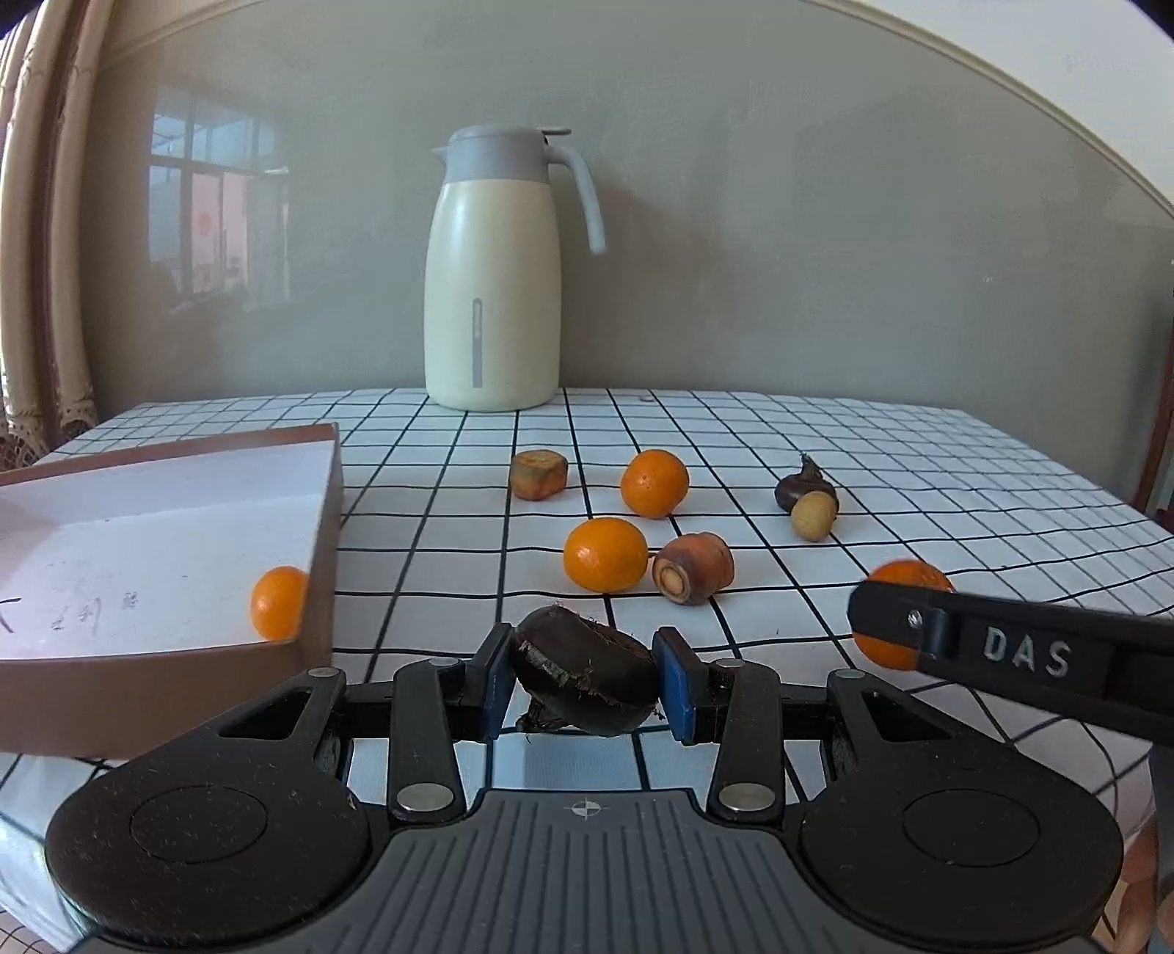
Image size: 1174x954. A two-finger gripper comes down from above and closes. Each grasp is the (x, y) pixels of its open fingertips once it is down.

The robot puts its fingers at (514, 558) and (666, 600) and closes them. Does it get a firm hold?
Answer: No

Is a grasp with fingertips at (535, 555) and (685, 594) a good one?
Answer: No

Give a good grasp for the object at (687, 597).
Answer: [[551, 541], [630, 626]]

